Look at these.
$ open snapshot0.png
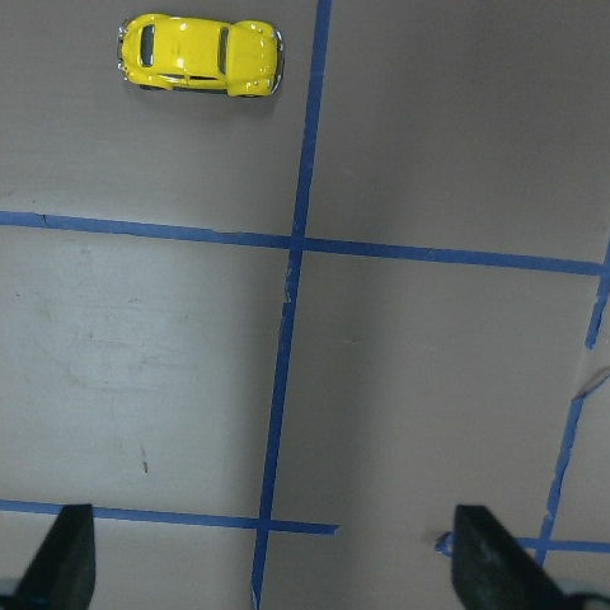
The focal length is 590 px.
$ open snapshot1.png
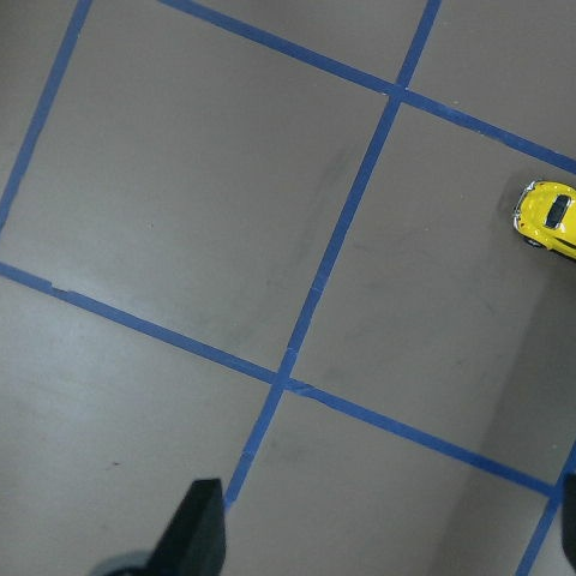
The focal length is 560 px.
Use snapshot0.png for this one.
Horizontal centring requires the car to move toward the right.
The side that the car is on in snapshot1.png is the right.
